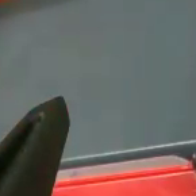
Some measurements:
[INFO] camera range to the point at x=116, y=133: 261mm
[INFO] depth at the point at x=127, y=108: 267mm
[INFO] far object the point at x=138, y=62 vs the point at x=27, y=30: the point at x=27, y=30
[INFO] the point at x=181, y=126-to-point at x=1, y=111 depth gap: 76mm
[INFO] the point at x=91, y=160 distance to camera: 260mm
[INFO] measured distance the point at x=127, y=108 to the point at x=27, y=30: 121mm
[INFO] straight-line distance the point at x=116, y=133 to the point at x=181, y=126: 40mm
